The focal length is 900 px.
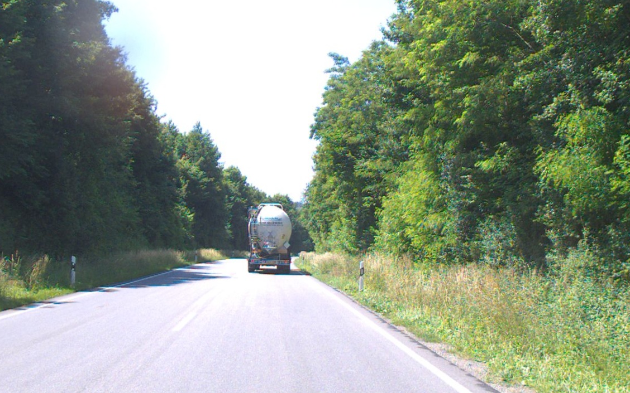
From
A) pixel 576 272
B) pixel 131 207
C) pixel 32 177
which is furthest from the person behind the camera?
pixel 131 207

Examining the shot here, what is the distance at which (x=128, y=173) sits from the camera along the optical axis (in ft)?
239

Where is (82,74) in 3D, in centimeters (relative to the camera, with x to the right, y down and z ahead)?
(-998, -500, 3871)

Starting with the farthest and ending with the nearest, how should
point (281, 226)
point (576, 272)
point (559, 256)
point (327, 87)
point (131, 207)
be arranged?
point (131, 207), point (327, 87), point (281, 226), point (559, 256), point (576, 272)

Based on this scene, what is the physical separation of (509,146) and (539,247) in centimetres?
406

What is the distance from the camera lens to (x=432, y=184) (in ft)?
115

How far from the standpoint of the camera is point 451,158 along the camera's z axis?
3263 centimetres

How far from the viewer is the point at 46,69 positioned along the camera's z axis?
3726 cm

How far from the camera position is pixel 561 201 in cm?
2256

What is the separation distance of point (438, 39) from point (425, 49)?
28.2 inches

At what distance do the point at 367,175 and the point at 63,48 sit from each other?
68.3 ft

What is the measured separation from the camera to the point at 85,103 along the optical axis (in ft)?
133

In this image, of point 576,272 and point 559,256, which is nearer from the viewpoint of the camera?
point 576,272

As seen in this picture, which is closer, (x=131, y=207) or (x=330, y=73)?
(x=330, y=73)

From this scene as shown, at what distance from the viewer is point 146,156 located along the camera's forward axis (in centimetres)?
7921

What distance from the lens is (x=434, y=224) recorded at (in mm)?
35057

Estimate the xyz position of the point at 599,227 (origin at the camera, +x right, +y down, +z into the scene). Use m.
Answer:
(6.87, 0.71, 21.96)

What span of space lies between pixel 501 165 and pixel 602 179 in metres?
7.13

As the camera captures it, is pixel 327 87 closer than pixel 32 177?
No

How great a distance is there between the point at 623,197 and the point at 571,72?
3686 millimetres

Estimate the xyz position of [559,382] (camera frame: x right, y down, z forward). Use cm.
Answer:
(275, 200, 1011)

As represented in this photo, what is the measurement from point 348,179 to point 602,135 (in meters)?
40.9

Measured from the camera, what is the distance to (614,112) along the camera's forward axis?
63.1 feet
